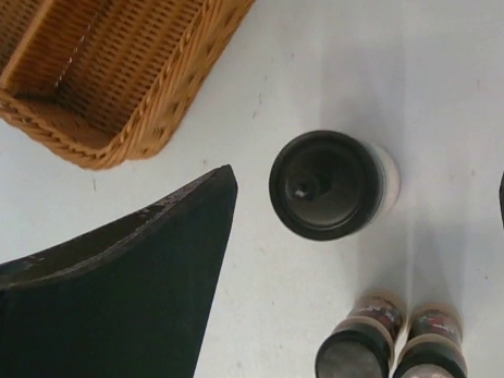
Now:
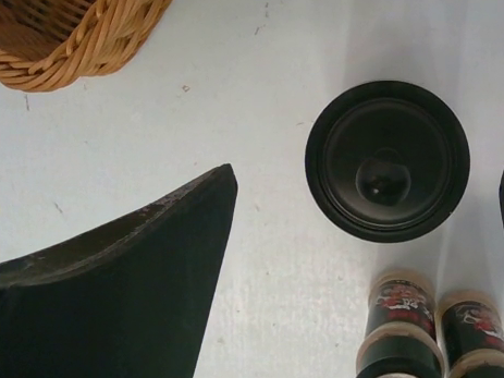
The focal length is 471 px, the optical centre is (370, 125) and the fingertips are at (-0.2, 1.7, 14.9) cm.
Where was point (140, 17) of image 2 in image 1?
[170, 113]
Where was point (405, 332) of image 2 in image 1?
[362, 321]
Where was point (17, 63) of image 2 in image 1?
[89, 151]
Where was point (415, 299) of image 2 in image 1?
[380, 305]
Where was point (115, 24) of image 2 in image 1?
[152, 118]
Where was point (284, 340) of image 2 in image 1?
[289, 360]
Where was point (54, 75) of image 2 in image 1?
[112, 157]
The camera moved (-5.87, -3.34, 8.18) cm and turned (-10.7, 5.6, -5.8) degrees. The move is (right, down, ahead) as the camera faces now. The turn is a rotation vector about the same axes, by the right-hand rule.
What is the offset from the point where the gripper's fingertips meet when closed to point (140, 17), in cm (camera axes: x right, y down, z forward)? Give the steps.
Match in image 1: (170, 113)
Lens distortion: small
With the camera's turn undone = (170, 113) rotated by (10.7, -5.6, 5.8) degrees = (114, -4)
Parallax in x = 114 - 140 = -26 px
Pixels from centre = 114 - 370 = -256 px
Depth = (focal length * move right - pixels from centre * move ahead) / parallax = (471 * (-5.87) - (-256) * 8.18) / (-26) = (-2764.77 - (-2094.08)) / (-26) = -670.69 / (-26) = 25.8 cm
Right of the camera = (x - centre x) * depth / focal length = (140 - 370) * 25.8 / 471 = -12.6 cm
Down from the camera = (y - centre y) * depth / focal length = (17 - 125) * 25.8 / 471 = -5.9 cm
Offset = (right, down, depth) - fingertips = (-12.6, -5.9, 25.8) - (-0.2, 1.7, 14.9) = (-12.4, -7.6, 10.9) cm
Between the fingers? no
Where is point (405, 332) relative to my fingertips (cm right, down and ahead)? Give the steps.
Match in image 1: (362, 321)
Lens distortion: small
With the camera's turn undone = (362, 321) rotated by (10.7, -5.6, 5.8) degrees = (303, 221)
Parallax in y = 221 - 332 = -111 px
Pixels from centre = 221 - 125 = 96 px
Depth = (focal length * move down - pixels from centre * move ahead) / parallax = (471 * (-3.34) - 96 * 8.18) / (-111) = (-1573.14 - 785.28) / (-111) = -2358.42 / (-111) = 21.2 cm
Right of the camera = (x - centre x) * depth / focal length = (405 - 370) * 21.2 / 471 = 1.6 cm
Down from the camera = (y - centre y) * depth / focal length = (332 - 125) * 21.2 / 471 = 9.3 cm
Offset = (right, down, depth) - fingertips = (1.6, 9.3, 21.2) - (-0.2, 1.7, 14.9) = (1.8, 7.6, 6.3) cm
Between the fingers? no
